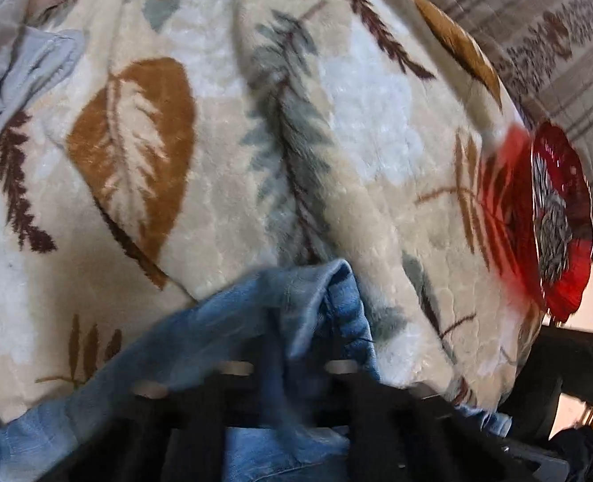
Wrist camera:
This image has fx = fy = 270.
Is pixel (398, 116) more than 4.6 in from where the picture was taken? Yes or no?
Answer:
yes
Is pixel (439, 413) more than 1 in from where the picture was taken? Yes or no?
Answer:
yes
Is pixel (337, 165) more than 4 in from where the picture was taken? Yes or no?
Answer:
yes
